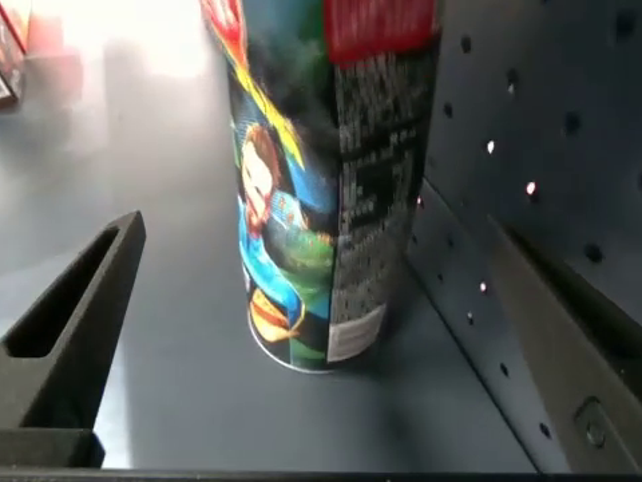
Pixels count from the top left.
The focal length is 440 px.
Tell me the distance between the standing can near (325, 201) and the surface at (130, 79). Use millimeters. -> Approximately 319 millimeters.
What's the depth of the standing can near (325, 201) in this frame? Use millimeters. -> 118 millimeters or so.
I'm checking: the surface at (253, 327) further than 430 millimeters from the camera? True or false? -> False
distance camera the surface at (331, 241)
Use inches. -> It's about 5.1 inches away.
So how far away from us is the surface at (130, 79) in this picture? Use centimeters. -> Estimated at 36.1 centimeters.
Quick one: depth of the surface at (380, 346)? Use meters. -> Approximately 0.215 meters.
